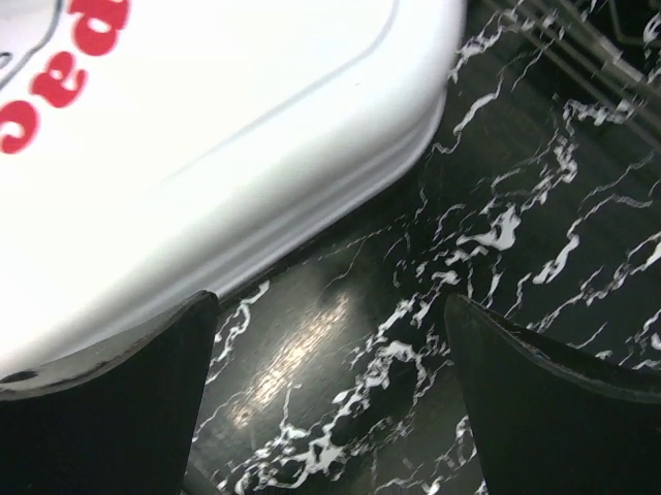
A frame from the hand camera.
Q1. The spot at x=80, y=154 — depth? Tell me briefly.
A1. Along the camera's viewing axis, the spot at x=80, y=154 is 15 centimeters out.

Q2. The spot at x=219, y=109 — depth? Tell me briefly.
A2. Along the camera's viewing axis, the spot at x=219, y=109 is 15 centimeters out.

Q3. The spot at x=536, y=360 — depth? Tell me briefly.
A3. Along the camera's viewing axis, the spot at x=536, y=360 is 8 centimeters out.

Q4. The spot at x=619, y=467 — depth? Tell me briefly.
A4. Along the camera's viewing axis, the spot at x=619, y=467 is 6 centimeters out.

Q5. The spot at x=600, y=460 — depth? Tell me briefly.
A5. Along the camera's viewing axis, the spot at x=600, y=460 is 6 centimeters out.

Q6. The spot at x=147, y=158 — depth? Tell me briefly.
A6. Along the camera's viewing axis, the spot at x=147, y=158 is 15 centimeters out.

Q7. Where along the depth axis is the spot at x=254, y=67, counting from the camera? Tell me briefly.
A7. The spot at x=254, y=67 is at a depth of 15 centimeters.

